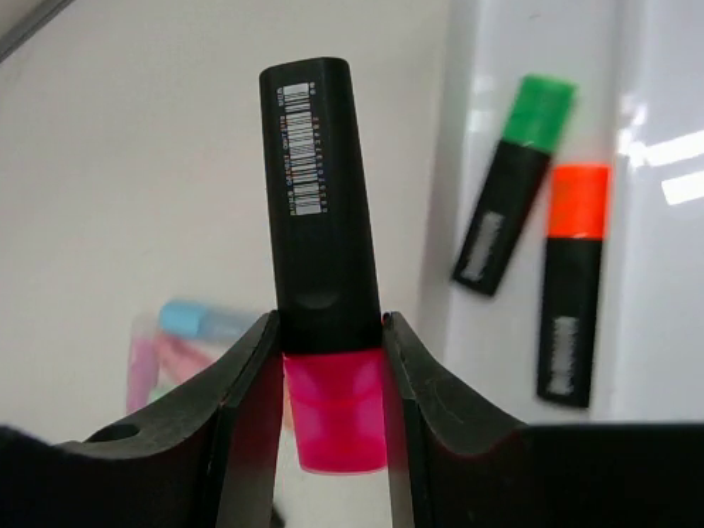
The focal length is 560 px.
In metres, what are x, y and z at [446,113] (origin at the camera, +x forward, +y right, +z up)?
(0.296, 0.050, 0.080)

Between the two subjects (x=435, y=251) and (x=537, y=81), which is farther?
(x=435, y=251)

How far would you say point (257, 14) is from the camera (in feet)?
1.259

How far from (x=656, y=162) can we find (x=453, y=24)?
125mm

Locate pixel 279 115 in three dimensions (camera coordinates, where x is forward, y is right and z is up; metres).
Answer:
(0.140, -0.018, 0.037)

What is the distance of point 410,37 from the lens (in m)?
0.312

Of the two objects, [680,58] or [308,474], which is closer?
[680,58]

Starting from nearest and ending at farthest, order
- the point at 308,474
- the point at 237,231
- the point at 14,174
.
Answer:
the point at 308,474 → the point at 237,231 → the point at 14,174

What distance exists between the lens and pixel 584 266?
0.767 ft

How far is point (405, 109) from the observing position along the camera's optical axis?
31.0 cm

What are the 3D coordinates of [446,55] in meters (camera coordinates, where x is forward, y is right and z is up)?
(0.296, 0.051, 0.111)

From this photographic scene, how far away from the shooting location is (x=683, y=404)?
0.730 feet

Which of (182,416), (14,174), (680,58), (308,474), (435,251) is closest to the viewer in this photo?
(182,416)

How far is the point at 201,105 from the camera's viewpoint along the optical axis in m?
0.407

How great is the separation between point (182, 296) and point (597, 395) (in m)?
0.281

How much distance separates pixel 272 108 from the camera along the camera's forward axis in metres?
0.141

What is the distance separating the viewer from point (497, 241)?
257 millimetres

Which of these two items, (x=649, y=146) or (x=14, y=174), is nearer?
(x=649, y=146)

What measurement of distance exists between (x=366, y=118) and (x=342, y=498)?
8.52 inches

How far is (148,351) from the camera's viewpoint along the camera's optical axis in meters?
0.413

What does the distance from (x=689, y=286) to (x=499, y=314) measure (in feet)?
0.265

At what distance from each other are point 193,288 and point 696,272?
304mm

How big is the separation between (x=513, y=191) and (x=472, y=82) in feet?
0.230
